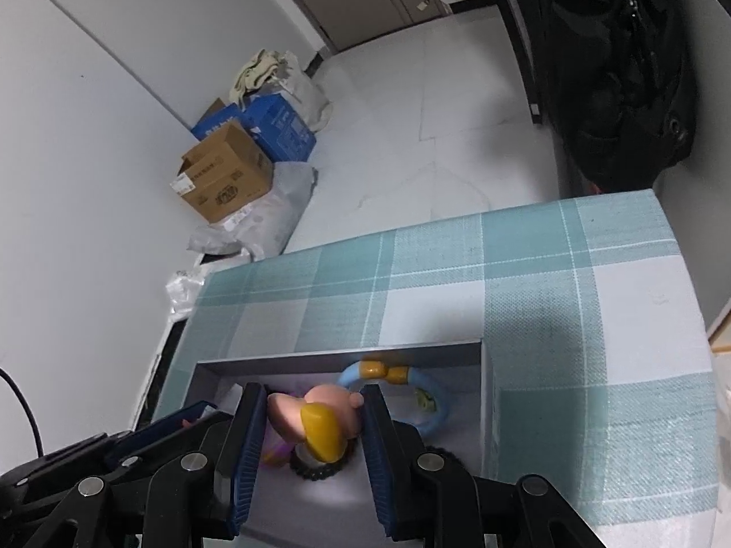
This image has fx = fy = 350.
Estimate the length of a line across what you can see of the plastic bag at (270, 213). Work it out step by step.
Real size ≈ 39.8 cm
Edges: (222, 254), (314, 178)
Size in the image = √((314 − 222)² + (254 − 178)²) = 119 px
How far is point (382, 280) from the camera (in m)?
0.257
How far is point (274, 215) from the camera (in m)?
1.031
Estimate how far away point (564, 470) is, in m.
0.124
